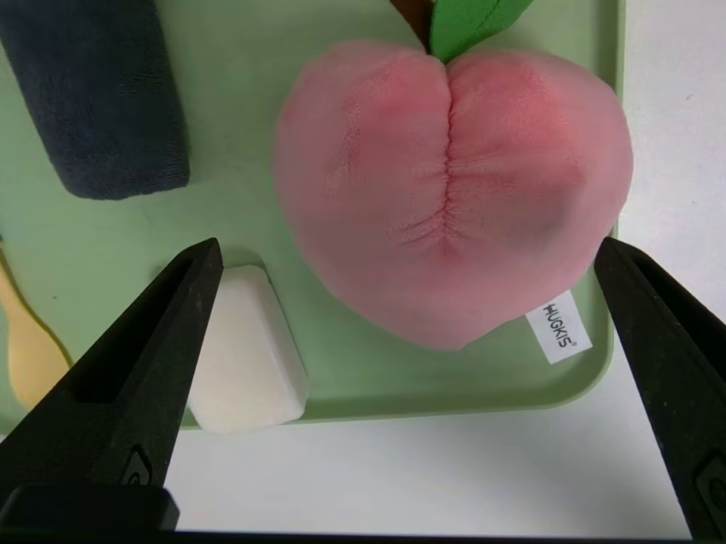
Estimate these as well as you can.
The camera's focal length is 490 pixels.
### camera to point x=642, y=138 distance pls
[centimeters]
Estimated at 21.2 cm.

### Depth estimate for point x=700, y=117, please. [centimeters]
The camera is 20.6 cm from point x=700, y=117.

### What's the camera depth reading for point x=105, y=131, in centimeters?
It's roughly 19.1 cm from the lens.

### Which lies at the greater depth: point x=181, y=57 or point x=449, y=237?
The more distant is point x=181, y=57.

### Checking: how far is point x=169, y=154 from my camera right now, in centimeters?
Point x=169, y=154 sits about 20.6 cm away.

### Is the gap between the camera and point x=253, y=159 smaller than 10 cm?
no

### Measure the straight-line distance from point x=253, y=159 to point x=169, y=154. [centimeters]
Somewhere around 4.0 cm.

### How far from point x=105, y=131 is point x=181, y=57, in centimeters?
Roughly 5.3 cm in a straight line.

